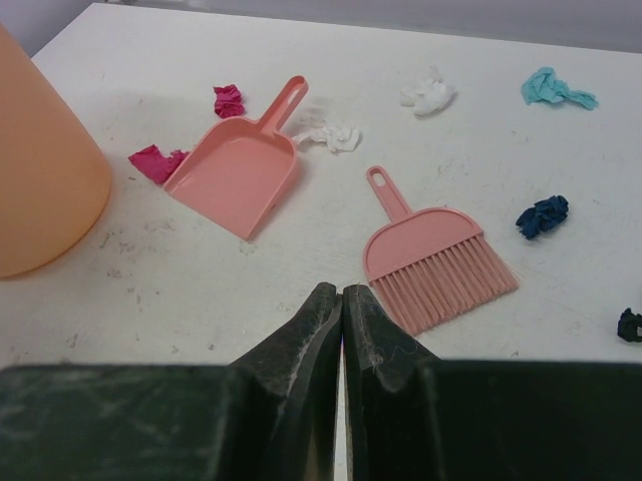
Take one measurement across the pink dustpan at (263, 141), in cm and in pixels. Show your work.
True size ~ 19.6 cm
Edges: (204, 215), (307, 88)
Size in the image = sqrt((307 - 204)**2 + (215 - 88)**2) = 164 px
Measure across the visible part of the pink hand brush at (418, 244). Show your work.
True size ~ 11.7 cm
Edges: (368, 279), (464, 214)
Size in the image = sqrt((464 - 368)**2 + (279 - 214)**2) = 116 px
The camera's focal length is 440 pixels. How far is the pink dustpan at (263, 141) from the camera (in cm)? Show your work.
Depth = focal length * true size / size in the image = 440 * 19.6 / 164 = 52.6 cm
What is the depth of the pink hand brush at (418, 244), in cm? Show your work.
Depth = focal length * true size / size in the image = 440 * 11.7 / 116 = 44.4 cm
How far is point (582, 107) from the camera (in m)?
0.494
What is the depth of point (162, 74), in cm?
66.9
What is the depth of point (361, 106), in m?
0.555
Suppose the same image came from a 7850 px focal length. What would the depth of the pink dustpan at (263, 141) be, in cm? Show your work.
Depth = focal length * true size / size in the image = 7850 * 19.6 / 164 = 938.2 cm
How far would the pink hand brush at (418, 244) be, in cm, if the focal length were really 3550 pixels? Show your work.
Depth = focal length * true size / size in the image = 3550 * 11.7 / 116 = 358.1 cm
